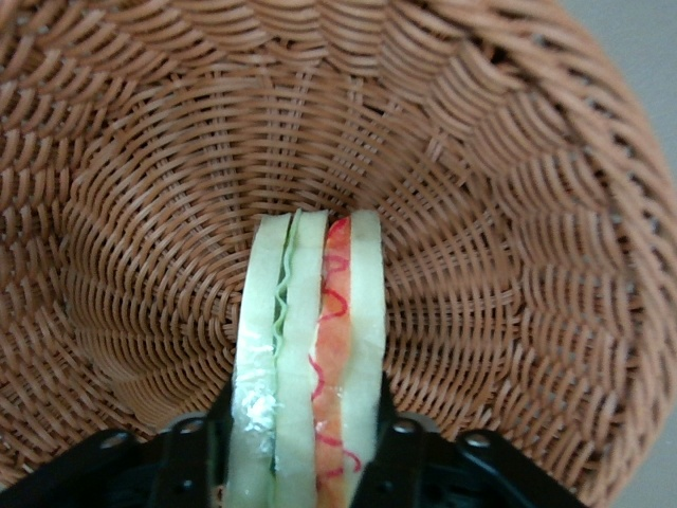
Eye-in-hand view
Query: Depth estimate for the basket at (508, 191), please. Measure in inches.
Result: 6.0
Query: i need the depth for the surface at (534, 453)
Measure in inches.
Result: 6.9
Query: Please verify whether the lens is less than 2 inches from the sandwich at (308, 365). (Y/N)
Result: N
